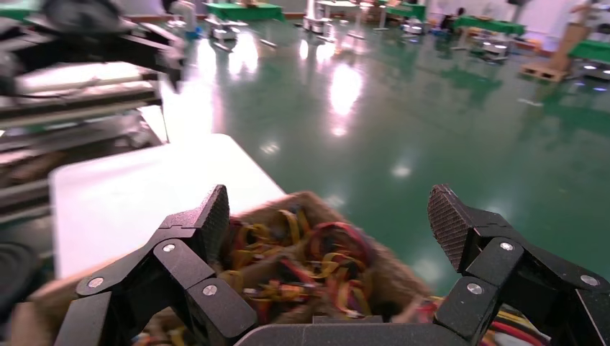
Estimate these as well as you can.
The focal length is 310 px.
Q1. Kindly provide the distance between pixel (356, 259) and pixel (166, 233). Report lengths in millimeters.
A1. 365 mm

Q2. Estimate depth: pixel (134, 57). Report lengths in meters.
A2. 0.286 m

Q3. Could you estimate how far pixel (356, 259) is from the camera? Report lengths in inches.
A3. 17.3 in

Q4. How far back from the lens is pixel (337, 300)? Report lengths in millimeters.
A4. 372 mm

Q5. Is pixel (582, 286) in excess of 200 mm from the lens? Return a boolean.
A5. false

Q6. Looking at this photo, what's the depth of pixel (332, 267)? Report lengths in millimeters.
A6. 419 mm

